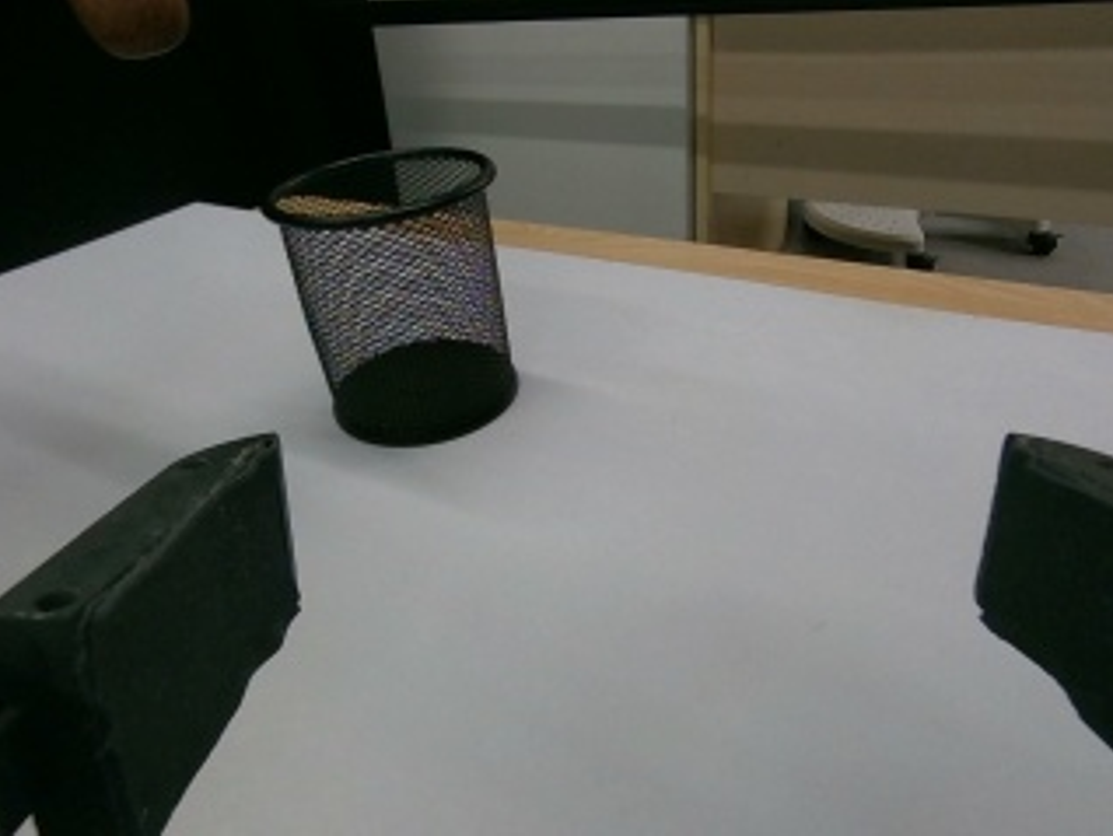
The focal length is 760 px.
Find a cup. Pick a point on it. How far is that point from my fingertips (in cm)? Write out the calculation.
Where the fingertips would meet: pixel (625, 459), depth ≈ 11.2 cm
Cup: pixel (393, 295), depth ≈ 28.2 cm
Ahead = object depth − fingertip depth = 28.2 − 11.2 = 17.0 cm
Right of the fingertips ≈ -7.2 cm
Down from the fingertips ≈ -5.1 cm
Distance = √(ahead² + right² + down²) = √(17.0² + (-7.2)² + (-5.1)²) = 19.2 cm
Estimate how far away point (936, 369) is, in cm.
32.9
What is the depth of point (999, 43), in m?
1.14
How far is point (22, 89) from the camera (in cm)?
97.3
